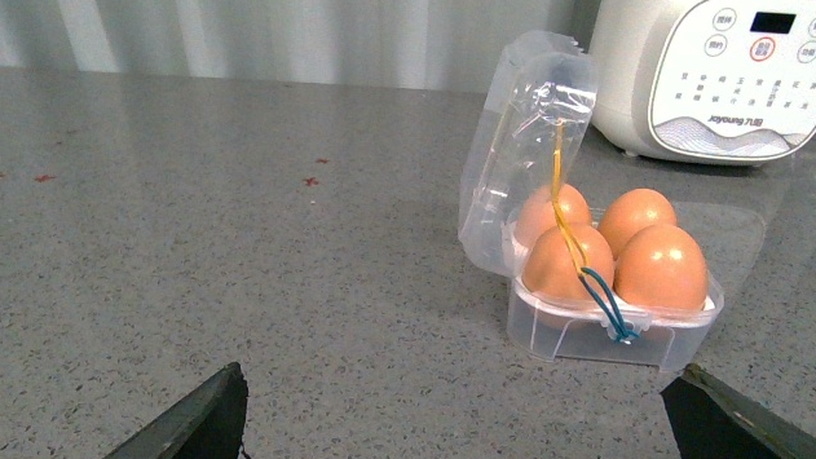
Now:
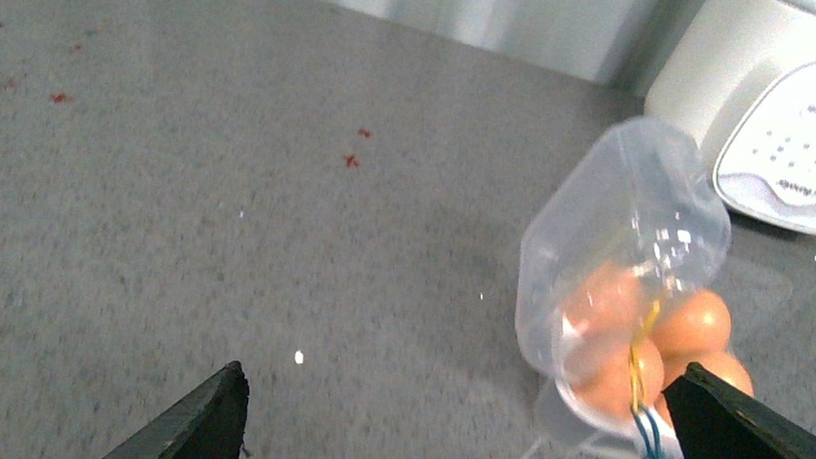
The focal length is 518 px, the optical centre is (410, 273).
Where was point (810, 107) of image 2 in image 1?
[712, 43]
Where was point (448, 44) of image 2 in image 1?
[394, 91]
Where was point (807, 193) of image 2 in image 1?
[740, 122]
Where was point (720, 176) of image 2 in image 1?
[656, 126]
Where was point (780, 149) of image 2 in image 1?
[700, 87]
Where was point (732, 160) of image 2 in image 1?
[662, 109]
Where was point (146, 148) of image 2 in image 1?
[122, 200]
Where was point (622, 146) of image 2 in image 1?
[508, 53]
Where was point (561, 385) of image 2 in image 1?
[519, 289]
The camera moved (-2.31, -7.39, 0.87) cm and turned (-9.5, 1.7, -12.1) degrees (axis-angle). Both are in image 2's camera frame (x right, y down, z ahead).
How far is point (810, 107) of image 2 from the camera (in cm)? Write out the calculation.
In image 1: (712, 43)
Lens distortion: small
Corrected for the turn = (712, 43) rotated by (9.5, -1.7, 12.1) degrees = (768, 12)
Shift in y = 12 − 107 = -95 px
Pixels from centre = 12 − 273 = -261 px
Depth = (focal length × move down − pixels from centre × move ahead) ÷ shift = (518 × (-7.39) − (-261) × 0.87) ÷ (-95) = (-3828.02 − (-227.07)) ÷ (-95) = -3600.95 ÷ (-95) = 37.9 cm
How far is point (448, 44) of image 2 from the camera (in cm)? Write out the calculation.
In image 1: (394, 91)
Lens distortion: small
Corrected for the turn = (394, 91) rotated by (9.5, -1.7, 12.1) degrees = (428, -13)
Shift in y = -13 − 44 = -57 px
Pixels from centre = -13 − 273 = -286 px
Depth = (focal length × move down − pixels from centre × move ahead) ÷ shift = (518 × (-7.39) − (-286) × 0.87) ÷ (-57) = (-3828.02 − (-248.82)) ÷ (-57) = -3579.2 ÷ (-57) = 62.8 cm
